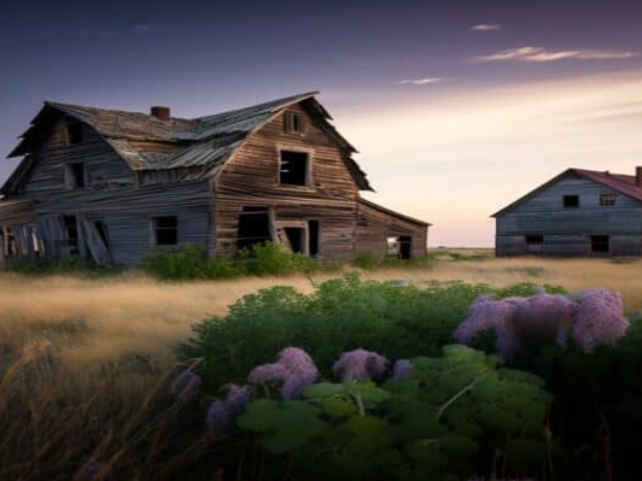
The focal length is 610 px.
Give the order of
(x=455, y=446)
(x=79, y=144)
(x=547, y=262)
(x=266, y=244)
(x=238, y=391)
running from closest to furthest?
(x=455, y=446)
(x=238, y=391)
(x=266, y=244)
(x=79, y=144)
(x=547, y=262)

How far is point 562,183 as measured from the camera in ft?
130

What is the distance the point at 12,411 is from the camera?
15.0 ft

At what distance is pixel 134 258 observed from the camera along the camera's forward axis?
77.6ft

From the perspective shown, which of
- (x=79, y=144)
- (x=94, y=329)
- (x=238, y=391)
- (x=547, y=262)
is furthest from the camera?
(x=547, y=262)

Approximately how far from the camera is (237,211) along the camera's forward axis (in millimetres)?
22195

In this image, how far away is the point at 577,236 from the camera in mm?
38793

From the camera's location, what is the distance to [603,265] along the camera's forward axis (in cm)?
2958

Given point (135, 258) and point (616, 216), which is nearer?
point (135, 258)

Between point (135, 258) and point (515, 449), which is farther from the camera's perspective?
point (135, 258)

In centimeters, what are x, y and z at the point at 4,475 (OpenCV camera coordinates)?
(-178, 132, 342)

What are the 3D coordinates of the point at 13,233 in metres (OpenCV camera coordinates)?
(-13.81, -0.33, 27.34)

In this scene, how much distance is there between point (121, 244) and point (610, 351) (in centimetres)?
2258

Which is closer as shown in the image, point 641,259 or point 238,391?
point 238,391

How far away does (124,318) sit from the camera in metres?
10.9

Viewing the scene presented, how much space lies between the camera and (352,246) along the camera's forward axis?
2641 centimetres

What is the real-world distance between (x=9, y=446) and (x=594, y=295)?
3.94 metres

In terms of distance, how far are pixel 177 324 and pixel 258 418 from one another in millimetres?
7706

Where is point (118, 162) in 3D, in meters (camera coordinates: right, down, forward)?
(-7.93, -3.07, 23.91)

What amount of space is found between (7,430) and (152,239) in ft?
63.5

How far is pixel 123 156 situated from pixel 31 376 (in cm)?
1828

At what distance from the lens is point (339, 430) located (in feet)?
9.68

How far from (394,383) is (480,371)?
1.57 ft
